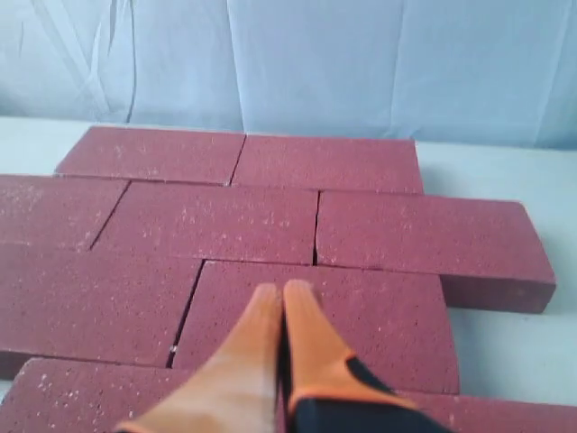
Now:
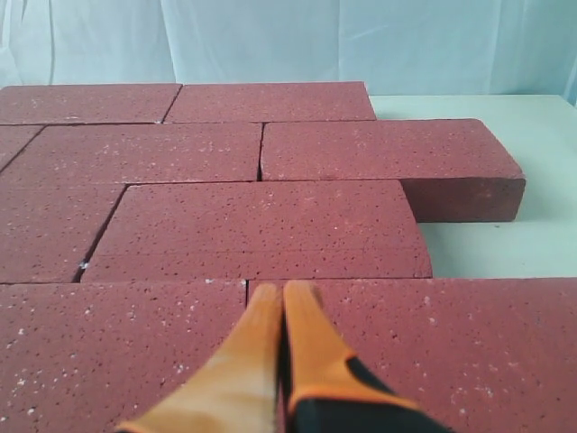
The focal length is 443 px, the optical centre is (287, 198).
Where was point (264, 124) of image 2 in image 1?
[320, 192]
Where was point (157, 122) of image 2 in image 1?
[225, 183]
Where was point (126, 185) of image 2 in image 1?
[203, 260]
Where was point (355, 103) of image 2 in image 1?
[405, 170]
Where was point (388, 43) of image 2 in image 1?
[442, 95]
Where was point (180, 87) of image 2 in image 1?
[244, 138]
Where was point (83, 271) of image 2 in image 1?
[173, 355]
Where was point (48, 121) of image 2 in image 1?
[132, 175]
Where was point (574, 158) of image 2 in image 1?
out of view
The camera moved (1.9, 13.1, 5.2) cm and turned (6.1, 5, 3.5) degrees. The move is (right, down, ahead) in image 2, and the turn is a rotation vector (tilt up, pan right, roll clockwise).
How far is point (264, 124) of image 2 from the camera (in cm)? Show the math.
Same point in image 1: (320, 192)
Lens distortion: small
With the camera's turn undone = (320, 192) rotated by (-6.1, -5, -3.5) degrees = (282, 238)
Parallax in y = 238 - 124 = 114 px
Pixels from centre = 238 - 198 = 40 px
Depth = (focal length × move down - pixels from centre × move ahead) / parallax = (443 × 13.1 - 40 × 5.2) / 114 = (5803.3 - 208) / 114 = 5595.3 / 114 = 49.1 cm
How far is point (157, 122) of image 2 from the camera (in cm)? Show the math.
Same point in image 1: (225, 183)
Lens distortion: small
With the camera's turn undone = (225, 183) rotated by (-6.1, -5, -3.5) degrees = (185, 235)
Parallax in y = 235 - 122 = 113 px
Pixels from centre = 235 - 198 = 37 px
Depth = (focal length × move down - pixels from centre × move ahead) / parallax = (443 × 13.1 - 37 × 5.2) / 113 = (5803.3 - 192.4) / 113 = 5610.9 / 113 = 49.7 cm
